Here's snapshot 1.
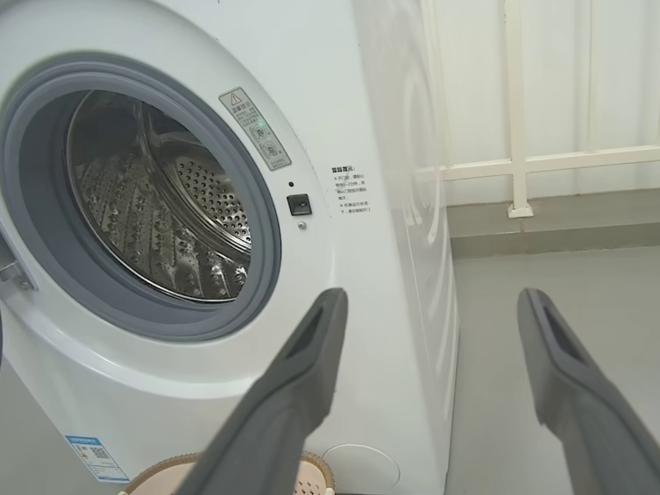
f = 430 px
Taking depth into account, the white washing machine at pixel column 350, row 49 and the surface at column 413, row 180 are 8 inches apart.
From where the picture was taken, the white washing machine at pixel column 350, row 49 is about 14 inches away.
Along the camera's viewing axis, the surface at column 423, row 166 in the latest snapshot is 23 inches out.
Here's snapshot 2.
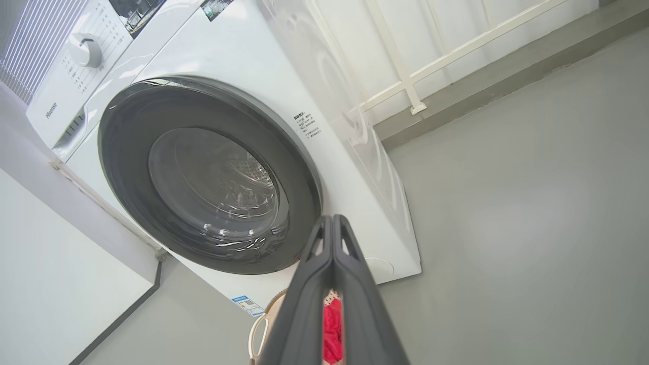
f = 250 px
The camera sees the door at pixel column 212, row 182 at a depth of 23 inches.
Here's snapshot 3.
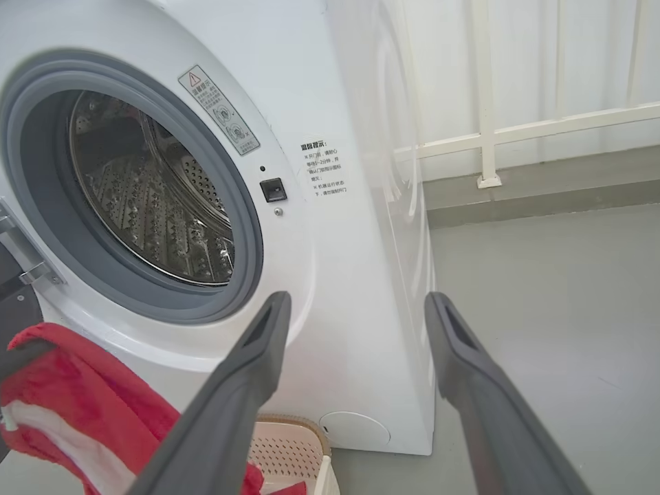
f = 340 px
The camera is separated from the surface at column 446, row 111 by 41 inches.
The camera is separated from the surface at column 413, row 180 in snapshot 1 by 20 inches.
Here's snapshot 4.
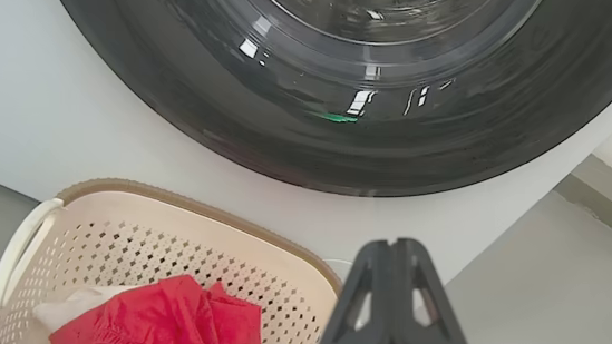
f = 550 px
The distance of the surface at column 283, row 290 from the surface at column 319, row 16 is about 11 inches.
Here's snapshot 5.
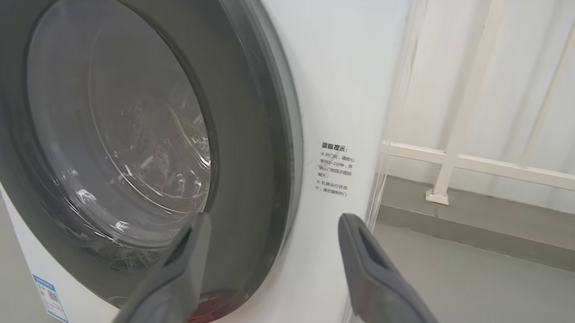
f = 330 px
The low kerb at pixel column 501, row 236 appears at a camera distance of 39 inches.
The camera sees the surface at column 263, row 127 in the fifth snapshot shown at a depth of 10 inches.
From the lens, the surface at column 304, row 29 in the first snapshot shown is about 14 inches away.
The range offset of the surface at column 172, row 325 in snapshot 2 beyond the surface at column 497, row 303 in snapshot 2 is 28 inches.
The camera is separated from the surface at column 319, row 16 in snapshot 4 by 19 inches.
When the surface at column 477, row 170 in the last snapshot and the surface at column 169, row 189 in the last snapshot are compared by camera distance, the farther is the surface at column 477, row 170 in the last snapshot.
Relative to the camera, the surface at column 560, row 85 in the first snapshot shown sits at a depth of 42 inches.
